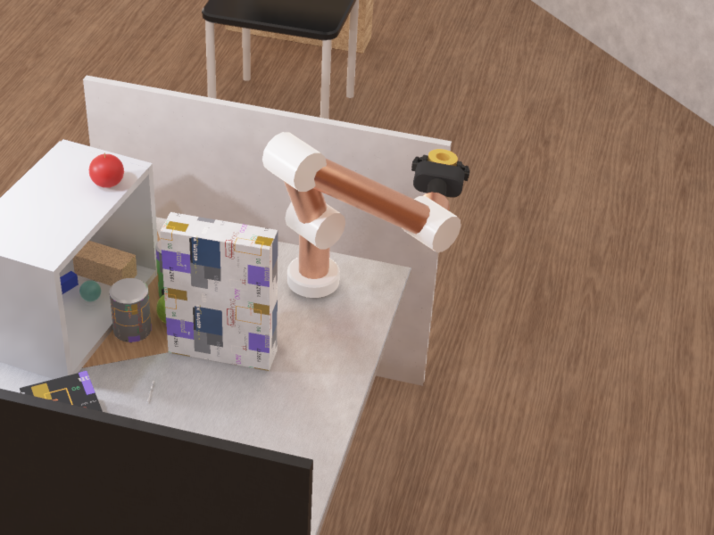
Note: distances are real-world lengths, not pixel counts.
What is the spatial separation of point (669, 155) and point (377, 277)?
192.8 centimetres

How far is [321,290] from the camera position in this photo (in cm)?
257.1

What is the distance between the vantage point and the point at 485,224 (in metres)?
3.893

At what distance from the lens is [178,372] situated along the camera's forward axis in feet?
7.875

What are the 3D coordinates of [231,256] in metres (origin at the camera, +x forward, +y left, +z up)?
(2.250, 0.225, 0.020)

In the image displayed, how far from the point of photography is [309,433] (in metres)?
2.293

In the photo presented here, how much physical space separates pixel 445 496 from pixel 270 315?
92.9 centimetres

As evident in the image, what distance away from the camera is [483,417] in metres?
3.253

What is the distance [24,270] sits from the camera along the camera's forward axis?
221.3 centimetres

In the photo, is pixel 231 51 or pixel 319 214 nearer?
pixel 319 214

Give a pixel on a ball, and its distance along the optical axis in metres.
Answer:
(90, 291), 2.492 metres

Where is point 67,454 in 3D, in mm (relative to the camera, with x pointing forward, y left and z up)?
(1997, 461, -297)

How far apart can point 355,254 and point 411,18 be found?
6.653ft

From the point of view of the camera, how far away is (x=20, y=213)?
231.0cm

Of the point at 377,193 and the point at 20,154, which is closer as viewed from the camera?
the point at 377,193

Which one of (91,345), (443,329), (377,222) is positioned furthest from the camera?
(443,329)

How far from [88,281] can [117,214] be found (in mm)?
150

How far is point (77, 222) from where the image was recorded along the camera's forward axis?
2297 mm
